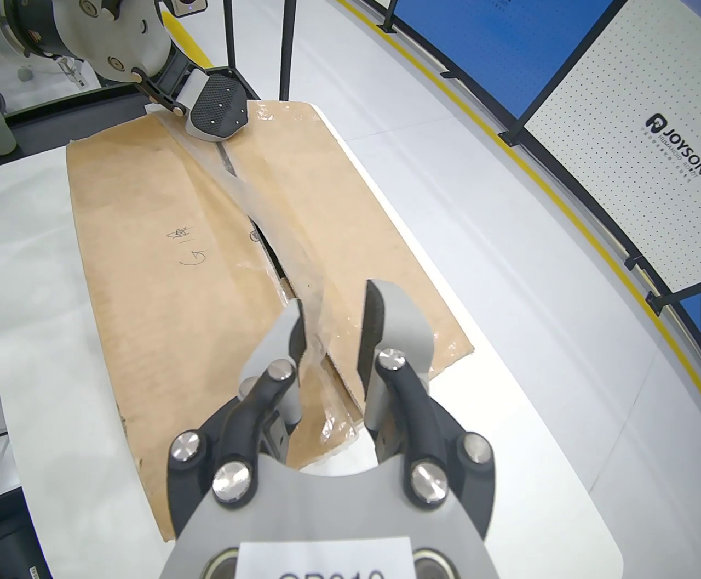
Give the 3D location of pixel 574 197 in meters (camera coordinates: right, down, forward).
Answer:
(1.626, -0.605, 1.722)

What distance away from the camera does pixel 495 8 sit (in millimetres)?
1469

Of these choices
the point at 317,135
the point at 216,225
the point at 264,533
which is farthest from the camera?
the point at 317,135

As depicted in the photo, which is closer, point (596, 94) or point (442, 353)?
point (442, 353)

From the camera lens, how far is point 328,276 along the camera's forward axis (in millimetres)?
210

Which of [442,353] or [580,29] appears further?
[580,29]

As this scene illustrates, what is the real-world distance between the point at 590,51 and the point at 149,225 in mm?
2269

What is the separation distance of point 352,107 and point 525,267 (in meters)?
1.335

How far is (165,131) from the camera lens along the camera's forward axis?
0.226 metres

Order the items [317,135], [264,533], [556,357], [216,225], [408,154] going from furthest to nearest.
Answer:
[408,154], [556,357], [317,135], [216,225], [264,533]

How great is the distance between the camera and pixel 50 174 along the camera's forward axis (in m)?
0.370

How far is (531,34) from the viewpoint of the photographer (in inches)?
55.75

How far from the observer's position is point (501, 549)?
29.2cm

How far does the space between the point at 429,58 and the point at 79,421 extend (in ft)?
9.022

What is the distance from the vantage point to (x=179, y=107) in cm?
20.2

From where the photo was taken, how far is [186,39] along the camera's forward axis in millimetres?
1393

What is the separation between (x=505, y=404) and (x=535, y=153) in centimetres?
213.0

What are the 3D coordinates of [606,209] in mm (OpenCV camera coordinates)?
(1735, -491, 1588)

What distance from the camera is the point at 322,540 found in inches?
1.91

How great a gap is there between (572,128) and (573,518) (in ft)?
6.969

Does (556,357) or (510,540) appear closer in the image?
(510,540)

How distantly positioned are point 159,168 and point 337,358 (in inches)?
8.12

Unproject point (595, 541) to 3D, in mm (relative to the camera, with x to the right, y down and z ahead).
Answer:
(357, 354, 314)
